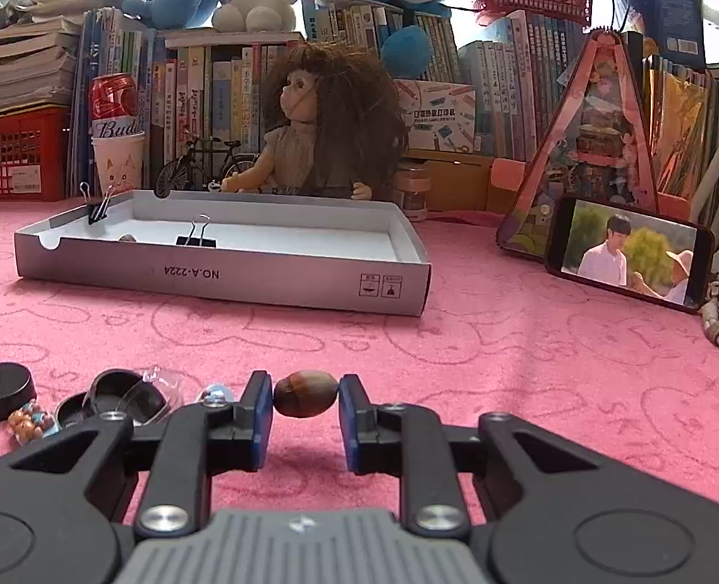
### camera to the surface at column 266, row 116 longer than camera to the surface at column 604, row 346? Return JSON.
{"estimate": true}

### Quick one: the surface at column 290, row 285 nearer the lens than the surface at column 656, row 156? Return JSON.
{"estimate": true}

### Okay, the surface at column 533, row 249 versus the surface at column 392, row 369: which one's closer to the camera? Return JSON.
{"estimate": "surface at column 392, row 369"}

### From this vantage point, how far off is the surface at column 286, row 359, in metres? Return JSON.
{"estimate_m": 0.238}

### What is the Euclidean distance between the surface at column 392, row 369 and the surface at column 656, row 156, in metres? Return JSON.
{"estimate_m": 0.599}

